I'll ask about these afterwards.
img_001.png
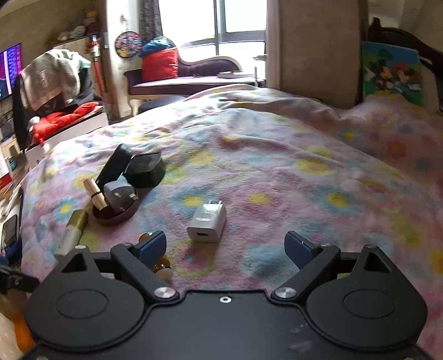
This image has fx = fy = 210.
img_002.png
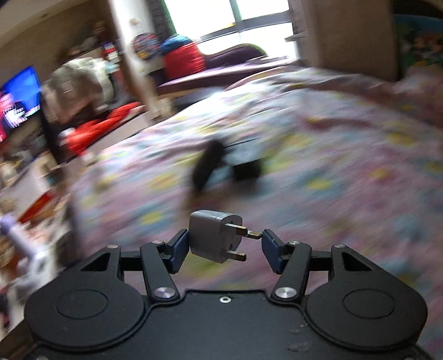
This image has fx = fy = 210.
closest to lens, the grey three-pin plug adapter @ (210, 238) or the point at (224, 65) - the grey three-pin plug adapter @ (210, 238)
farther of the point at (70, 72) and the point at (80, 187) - the point at (70, 72)
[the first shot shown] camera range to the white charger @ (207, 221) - 8.2 in
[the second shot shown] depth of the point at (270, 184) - 10.4 in
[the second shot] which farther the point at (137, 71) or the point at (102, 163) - the point at (137, 71)
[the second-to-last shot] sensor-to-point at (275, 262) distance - 7.0 in
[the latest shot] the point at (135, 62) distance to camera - 77.3 in
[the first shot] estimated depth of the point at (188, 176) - 12.7 in
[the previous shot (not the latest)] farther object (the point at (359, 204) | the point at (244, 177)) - the point at (244, 177)
